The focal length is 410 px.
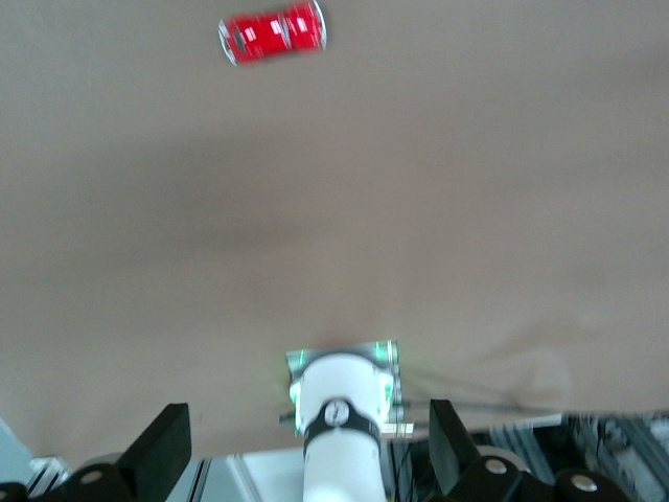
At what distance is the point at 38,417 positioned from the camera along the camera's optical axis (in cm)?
76.4

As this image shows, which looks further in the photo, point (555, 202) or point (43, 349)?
point (43, 349)

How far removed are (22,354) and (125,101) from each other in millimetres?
491

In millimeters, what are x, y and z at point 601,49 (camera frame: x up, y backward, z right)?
(243, -473, 311)

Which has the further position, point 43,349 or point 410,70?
point 43,349

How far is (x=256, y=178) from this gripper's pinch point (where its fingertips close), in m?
0.424

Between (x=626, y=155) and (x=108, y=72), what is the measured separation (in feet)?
2.182

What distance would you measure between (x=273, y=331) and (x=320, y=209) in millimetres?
231

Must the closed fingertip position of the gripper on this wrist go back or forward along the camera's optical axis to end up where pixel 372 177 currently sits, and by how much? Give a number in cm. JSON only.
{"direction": "forward", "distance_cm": 38.0}

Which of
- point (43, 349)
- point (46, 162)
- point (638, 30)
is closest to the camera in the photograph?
point (638, 30)

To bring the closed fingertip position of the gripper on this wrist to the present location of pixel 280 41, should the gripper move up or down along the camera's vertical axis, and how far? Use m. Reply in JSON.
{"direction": "up", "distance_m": 0.306}

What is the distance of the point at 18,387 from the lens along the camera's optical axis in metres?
0.724

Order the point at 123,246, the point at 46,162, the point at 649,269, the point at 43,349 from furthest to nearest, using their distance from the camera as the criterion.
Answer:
the point at 43,349
the point at 649,269
the point at 123,246
the point at 46,162

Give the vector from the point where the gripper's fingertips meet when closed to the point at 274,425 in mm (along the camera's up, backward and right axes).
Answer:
(-269, -624, -113)

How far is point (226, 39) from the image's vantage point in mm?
459

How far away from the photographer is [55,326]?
0.657m

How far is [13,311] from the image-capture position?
639mm

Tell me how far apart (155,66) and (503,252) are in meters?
0.529

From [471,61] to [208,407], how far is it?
0.712 m

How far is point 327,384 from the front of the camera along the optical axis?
0.667 meters

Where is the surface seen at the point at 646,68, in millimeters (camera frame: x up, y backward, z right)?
(225, -485, 372)

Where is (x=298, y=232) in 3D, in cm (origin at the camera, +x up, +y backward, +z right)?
(3.3, -58.3, -5.6)

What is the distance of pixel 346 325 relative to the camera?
2.194 feet

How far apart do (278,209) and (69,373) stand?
50.0 cm

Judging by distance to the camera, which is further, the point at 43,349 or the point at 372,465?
the point at 43,349

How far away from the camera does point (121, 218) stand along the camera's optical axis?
0.564m

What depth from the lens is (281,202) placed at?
560mm
